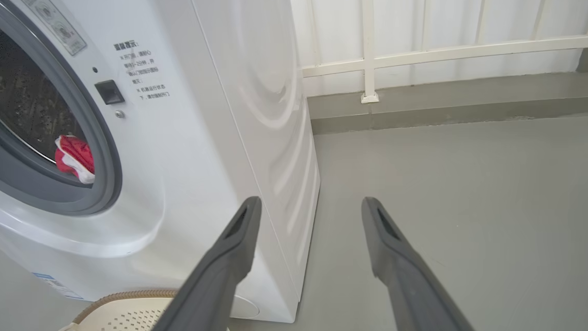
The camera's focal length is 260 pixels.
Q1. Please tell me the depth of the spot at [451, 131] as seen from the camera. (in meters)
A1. That's 0.875 meters.

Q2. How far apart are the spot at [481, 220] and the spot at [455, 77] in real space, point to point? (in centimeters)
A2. Somewhere around 74.6 centimeters.

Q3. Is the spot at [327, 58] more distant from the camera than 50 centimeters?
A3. Yep

